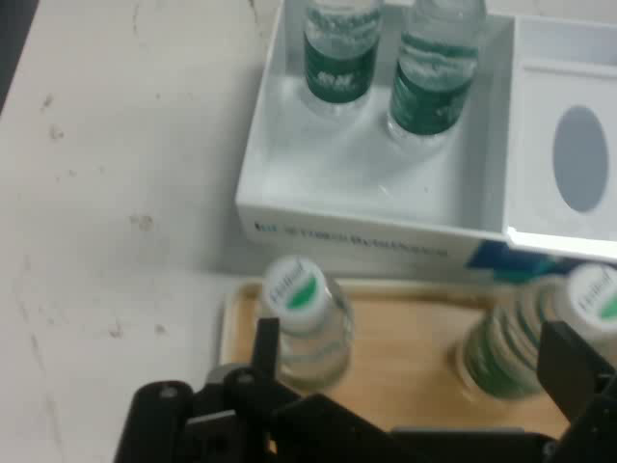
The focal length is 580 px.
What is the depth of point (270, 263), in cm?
49.8
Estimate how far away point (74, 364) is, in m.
0.47
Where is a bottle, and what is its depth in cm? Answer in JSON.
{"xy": [440, 40], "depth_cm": 39.8}
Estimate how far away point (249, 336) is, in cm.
47.3
